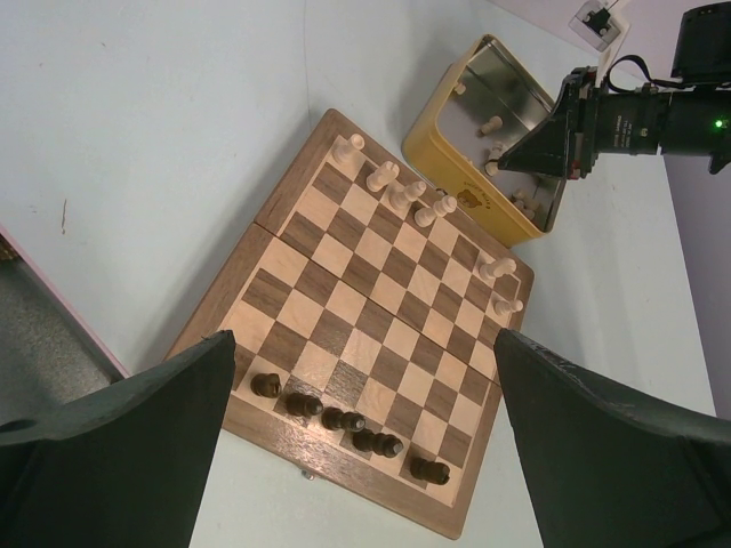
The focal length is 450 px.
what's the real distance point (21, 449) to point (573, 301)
Roughly 0.590m
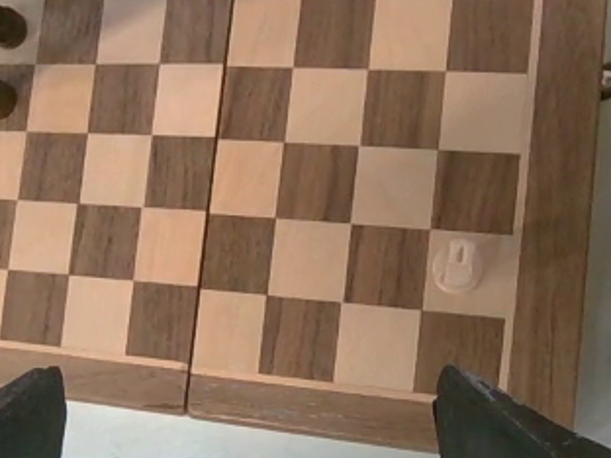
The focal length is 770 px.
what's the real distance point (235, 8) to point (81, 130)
Roughly 0.082m
